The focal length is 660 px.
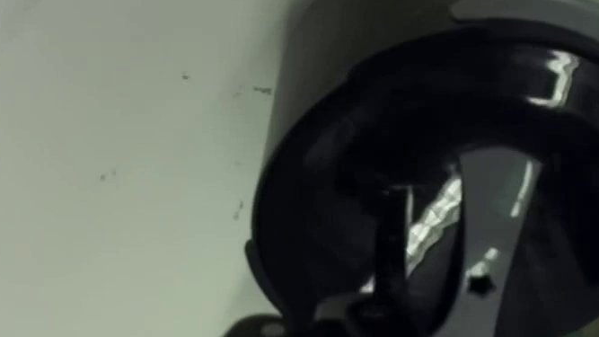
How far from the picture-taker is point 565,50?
141 millimetres

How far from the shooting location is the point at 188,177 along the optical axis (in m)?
0.273

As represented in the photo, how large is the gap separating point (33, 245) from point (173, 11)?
131mm

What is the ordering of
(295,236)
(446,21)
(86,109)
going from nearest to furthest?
(446,21), (295,236), (86,109)

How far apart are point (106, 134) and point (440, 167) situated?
153 millimetres

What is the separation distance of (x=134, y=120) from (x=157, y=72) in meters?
0.024

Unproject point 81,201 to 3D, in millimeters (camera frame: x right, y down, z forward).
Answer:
(-89, 14, 284)

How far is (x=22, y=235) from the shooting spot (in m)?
0.297

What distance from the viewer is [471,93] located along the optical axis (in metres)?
0.146

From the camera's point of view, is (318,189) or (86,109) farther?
(86,109)

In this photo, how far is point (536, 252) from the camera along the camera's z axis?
0.168m

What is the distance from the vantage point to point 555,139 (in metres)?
0.149

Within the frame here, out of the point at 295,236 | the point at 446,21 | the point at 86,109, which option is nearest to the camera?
the point at 446,21

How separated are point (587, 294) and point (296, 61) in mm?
108

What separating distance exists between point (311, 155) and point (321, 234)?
2.5cm

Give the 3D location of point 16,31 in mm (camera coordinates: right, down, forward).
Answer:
(-97, -47, 243)

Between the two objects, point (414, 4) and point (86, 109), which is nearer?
point (414, 4)

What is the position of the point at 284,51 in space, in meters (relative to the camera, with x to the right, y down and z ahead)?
(-0.005, -0.041, 0.237)

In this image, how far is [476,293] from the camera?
0.171m

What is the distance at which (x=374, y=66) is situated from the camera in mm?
145

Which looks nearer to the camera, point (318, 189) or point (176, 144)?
point (318, 189)

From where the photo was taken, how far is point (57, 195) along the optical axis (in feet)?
0.930

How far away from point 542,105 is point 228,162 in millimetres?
148
